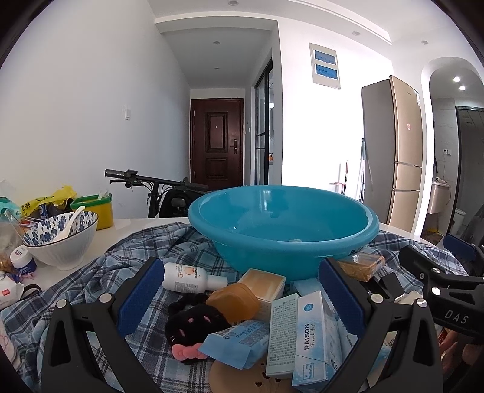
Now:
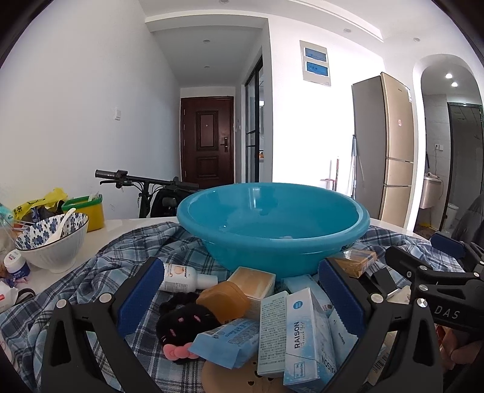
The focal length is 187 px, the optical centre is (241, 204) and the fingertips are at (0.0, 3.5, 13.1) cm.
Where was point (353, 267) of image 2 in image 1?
[362, 271]
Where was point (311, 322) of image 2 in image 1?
[321, 324]
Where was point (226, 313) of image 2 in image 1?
[235, 314]
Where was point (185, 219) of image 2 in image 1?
[196, 219]
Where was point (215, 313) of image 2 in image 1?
[225, 314]
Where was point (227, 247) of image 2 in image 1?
[238, 248]
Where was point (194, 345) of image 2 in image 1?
[204, 345]
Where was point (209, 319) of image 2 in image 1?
[219, 319]
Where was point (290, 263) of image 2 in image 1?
[300, 266]
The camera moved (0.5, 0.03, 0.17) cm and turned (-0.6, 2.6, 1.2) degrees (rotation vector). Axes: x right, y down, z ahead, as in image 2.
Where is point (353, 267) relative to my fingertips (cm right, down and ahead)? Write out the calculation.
Match in image 1: (362, 271)
Lens distortion: too large to triangulate
Depth by eye ≈ 19.5 cm
Right of the camera ≈ 14.1 cm
Down from the camera ≈ 8.0 cm
Offset = (right, down, depth) − fingertips = (14.1, 8.0, 19.5) − (0.0, 3.5, 13.1) = (14.1, 4.5, 6.4) cm
Between the fingers? no
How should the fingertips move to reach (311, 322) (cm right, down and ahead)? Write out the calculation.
Match in image 1: (321, 324)
Lens distortion: too large to triangulate
Depth by eye ≈ 10.7 cm
Right of the camera ≈ 5.0 cm
Down from the camera ≈ 8.5 cm
Offset = (right, down, depth) − fingertips = (5.0, 8.5, 10.7) − (0.0, 3.5, 13.1) = (5.0, 5.0, -2.4) cm
Between the fingers? no
